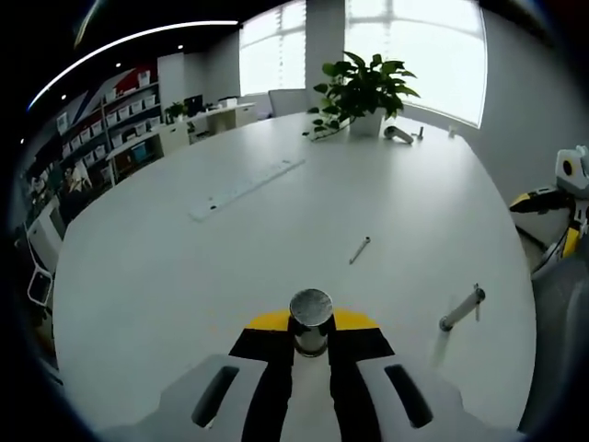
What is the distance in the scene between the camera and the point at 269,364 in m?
0.059

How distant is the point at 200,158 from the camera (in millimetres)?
533

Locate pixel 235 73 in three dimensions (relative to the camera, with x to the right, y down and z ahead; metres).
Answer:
(-1.567, -3.284, 3.061)

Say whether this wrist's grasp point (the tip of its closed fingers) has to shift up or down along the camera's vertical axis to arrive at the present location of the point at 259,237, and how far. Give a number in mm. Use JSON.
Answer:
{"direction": "up", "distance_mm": 41}

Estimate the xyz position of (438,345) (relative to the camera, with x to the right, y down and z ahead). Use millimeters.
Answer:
(134, 124, 135)

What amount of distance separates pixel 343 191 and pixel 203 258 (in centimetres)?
26.4

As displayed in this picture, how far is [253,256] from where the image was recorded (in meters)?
0.235

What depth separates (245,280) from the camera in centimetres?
20.7

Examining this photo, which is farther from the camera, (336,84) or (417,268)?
(336,84)

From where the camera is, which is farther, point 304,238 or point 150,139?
point 150,139

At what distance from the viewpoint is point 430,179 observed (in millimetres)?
416

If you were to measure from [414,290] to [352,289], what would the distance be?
0.249 feet

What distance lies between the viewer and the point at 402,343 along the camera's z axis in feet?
0.475

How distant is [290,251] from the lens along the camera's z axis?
24.1 cm

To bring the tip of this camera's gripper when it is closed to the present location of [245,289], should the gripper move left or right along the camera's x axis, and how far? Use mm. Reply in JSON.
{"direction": "left", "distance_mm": 72}

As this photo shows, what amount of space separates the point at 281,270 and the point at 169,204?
0.972 ft

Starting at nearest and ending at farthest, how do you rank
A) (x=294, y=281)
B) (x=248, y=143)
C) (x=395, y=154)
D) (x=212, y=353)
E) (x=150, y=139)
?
(x=212, y=353) < (x=294, y=281) < (x=395, y=154) < (x=248, y=143) < (x=150, y=139)

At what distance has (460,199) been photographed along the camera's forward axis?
34.7 centimetres

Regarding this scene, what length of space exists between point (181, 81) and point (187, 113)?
7.400 ft

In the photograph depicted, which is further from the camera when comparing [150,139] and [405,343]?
[150,139]

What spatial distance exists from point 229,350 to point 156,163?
770mm

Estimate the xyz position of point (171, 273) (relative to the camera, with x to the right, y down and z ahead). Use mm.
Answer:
(-181, 65, 207)

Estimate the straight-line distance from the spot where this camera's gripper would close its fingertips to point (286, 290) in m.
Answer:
0.088

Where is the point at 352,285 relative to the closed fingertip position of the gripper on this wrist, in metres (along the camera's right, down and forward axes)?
(0.046, 0.009, 0.086)

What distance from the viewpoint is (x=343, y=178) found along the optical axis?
1.298ft

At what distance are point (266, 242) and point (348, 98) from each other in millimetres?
646

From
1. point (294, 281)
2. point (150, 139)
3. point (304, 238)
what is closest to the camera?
point (294, 281)
